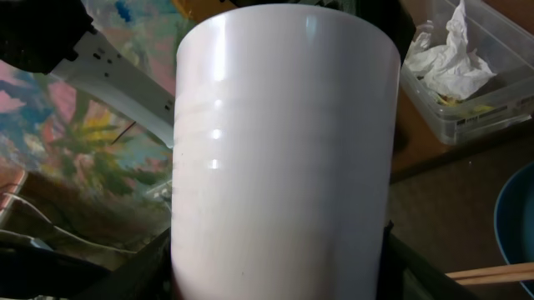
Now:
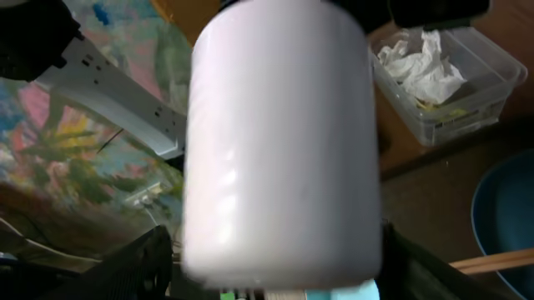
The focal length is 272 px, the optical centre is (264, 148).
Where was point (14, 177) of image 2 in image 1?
[45, 167]
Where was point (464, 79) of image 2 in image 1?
[493, 73]
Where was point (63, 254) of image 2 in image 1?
[88, 242]
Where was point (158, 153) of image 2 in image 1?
[169, 147]
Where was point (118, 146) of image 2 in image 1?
[139, 140]
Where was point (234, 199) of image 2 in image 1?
moved
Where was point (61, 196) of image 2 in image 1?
[86, 187]
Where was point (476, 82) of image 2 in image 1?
[506, 75]
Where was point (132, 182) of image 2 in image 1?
[152, 176]
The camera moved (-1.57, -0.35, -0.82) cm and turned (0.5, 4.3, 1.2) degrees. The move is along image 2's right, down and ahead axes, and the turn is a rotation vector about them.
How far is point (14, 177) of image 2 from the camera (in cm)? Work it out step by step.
Same point in image 1: (45, 167)
Lens distortion: small
Corrected for the turn = (45, 167) rotated by (-0.5, -4.3, -1.2) degrees = (9, 176)
Disparity in x = 9 - 14 = -5 px, too small to triangulate
Depth by eye ≈ 122.4 cm
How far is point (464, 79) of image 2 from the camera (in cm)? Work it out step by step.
Same point in image 1: (493, 73)
Lens distortion: small
Corrected for the turn = (493, 73) rotated by (-0.5, -4.3, -1.2) degrees = (458, 75)
Disparity in x = 458 - 464 = -6 px, too small to triangulate
Depth by eye ≈ 42.7 cm
